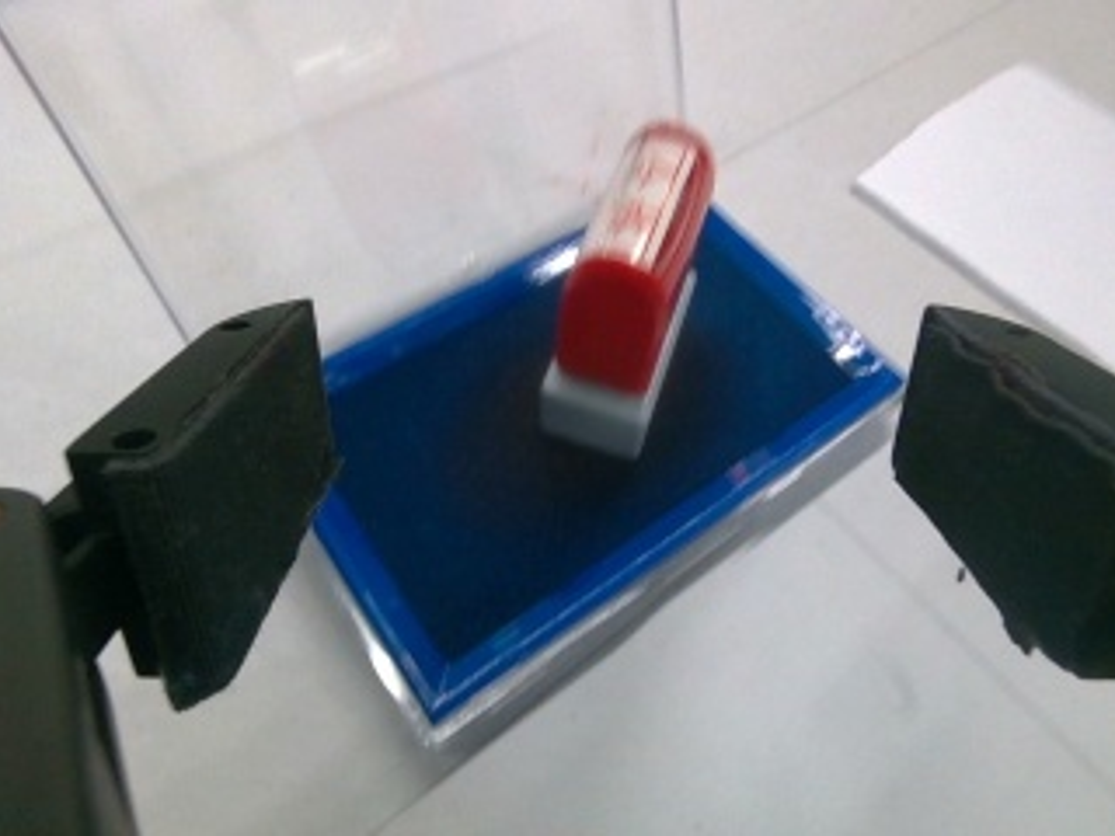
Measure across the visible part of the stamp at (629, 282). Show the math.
Real size ≈ 6.7 cm
Opposite edges: (577, 439), (682, 125)
Size in the image = √((682 - 577)² + (439 - 125)²) = 331 px
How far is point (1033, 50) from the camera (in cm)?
27.9
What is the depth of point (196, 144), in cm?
23.0
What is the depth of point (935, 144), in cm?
24.8
